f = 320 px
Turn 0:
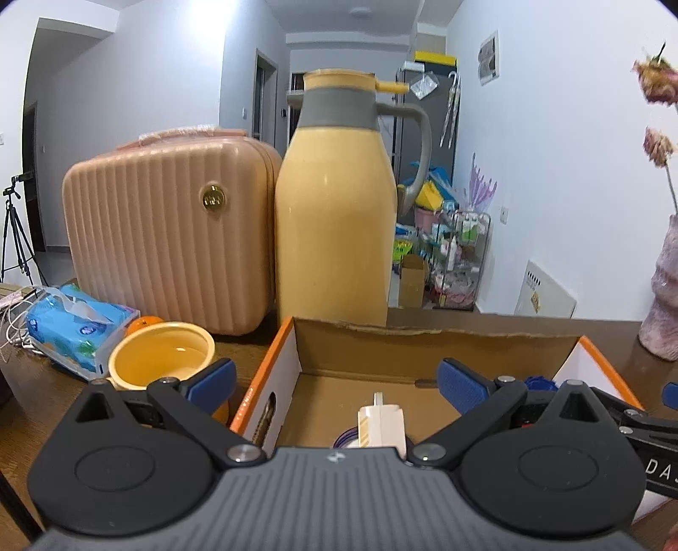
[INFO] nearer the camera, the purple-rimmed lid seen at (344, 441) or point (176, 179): the purple-rimmed lid seen at (344, 441)
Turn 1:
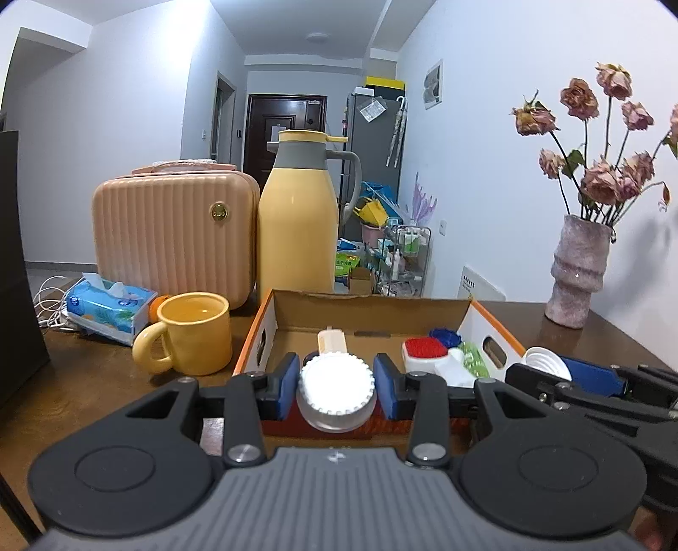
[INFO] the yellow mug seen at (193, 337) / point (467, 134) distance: 174.1 cm
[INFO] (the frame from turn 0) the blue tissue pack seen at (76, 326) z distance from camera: 25.6 cm
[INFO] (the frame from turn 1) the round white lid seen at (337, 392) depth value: 12.5 cm
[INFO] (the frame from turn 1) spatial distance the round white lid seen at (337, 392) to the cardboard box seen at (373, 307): 36.5 cm
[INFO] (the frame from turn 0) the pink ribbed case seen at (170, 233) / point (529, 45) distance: 176.6 cm
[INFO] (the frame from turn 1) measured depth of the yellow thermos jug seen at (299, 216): 47.8 cm
